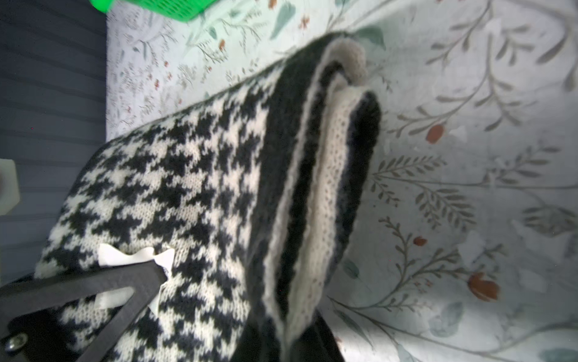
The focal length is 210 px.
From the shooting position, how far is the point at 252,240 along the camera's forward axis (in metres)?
0.10

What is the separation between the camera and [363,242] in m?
0.15

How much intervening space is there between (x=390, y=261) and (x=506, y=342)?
0.191ft

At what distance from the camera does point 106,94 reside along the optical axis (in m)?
0.53

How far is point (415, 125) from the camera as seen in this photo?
132mm

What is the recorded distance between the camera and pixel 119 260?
137mm

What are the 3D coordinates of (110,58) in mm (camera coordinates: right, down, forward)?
(-473, -302, 526)

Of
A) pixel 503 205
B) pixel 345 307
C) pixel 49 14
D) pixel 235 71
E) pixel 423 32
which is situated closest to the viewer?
pixel 503 205

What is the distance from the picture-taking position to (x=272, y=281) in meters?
0.10

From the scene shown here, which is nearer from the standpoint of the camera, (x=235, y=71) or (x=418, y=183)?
(x=418, y=183)

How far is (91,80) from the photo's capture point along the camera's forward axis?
508mm

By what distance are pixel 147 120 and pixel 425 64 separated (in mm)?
427

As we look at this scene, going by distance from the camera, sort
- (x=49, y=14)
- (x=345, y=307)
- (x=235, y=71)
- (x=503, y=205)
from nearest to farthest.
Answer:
(x=503, y=205) < (x=345, y=307) < (x=235, y=71) < (x=49, y=14)

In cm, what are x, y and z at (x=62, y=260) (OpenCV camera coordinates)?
(-17.0, 5.5, 14.9)

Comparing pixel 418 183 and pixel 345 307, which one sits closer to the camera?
pixel 418 183

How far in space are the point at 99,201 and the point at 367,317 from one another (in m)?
0.22

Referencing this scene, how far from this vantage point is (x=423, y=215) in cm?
12.8

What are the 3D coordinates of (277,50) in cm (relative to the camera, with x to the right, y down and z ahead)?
(-1.1, -11.9, 20.1)

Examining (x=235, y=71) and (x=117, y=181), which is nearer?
(x=117, y=181)

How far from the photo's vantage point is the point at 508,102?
0.358 ft

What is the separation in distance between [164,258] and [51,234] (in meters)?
0.12

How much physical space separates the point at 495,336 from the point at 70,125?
2.494ft

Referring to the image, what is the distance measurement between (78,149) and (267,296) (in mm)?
652
